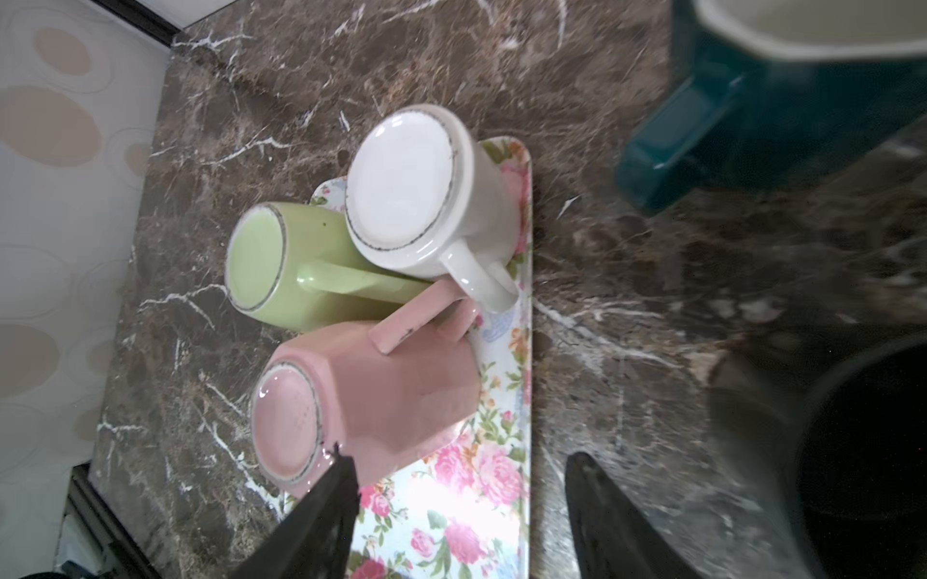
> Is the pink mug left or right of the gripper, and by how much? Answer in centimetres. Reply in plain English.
The lateral shift required before the jaws line up with the pink mug is 4.2 cm left.
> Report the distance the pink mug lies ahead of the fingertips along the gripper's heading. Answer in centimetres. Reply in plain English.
The remaining forward travel before the fingers are even with the pink mug is 4.7 cm.
